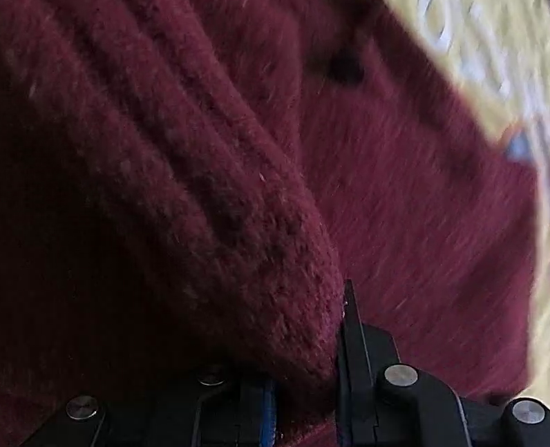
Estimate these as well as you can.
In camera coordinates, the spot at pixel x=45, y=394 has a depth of 11.7 cm.
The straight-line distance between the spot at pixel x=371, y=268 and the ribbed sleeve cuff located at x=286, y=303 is 11.0 cm.
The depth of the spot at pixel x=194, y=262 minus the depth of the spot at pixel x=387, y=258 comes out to -10.9 cm.
